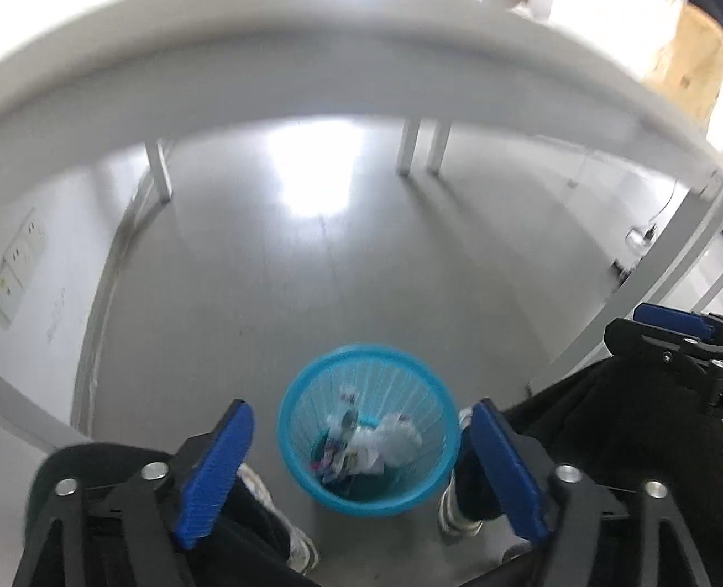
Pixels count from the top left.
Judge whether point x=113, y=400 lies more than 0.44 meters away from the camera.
yes
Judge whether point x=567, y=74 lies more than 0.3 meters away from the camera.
no
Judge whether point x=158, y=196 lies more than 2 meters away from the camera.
no
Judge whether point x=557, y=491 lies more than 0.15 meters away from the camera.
no
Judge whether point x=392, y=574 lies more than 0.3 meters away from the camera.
yes
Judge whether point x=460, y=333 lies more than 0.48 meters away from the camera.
yes
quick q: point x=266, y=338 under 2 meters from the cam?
yes
